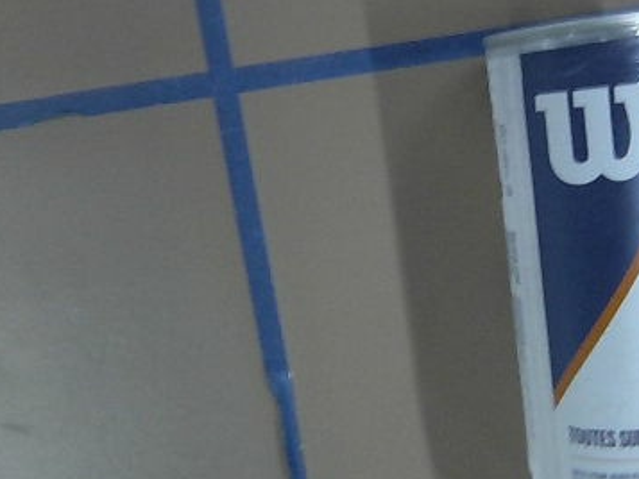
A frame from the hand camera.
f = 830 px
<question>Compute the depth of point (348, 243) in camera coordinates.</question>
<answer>That's 34.1cm.</answer>
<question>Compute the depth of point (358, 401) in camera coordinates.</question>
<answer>That's 35.2cm.</answer>
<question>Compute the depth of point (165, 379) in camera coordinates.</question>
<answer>That's 35.0cm.</answer>
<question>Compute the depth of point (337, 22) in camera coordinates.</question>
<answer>That's 32.7cm.</answer>
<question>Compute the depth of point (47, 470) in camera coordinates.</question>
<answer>That's 35.6cm.</answer>
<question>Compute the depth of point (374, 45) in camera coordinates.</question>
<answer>That's 32.9cm.</answer>
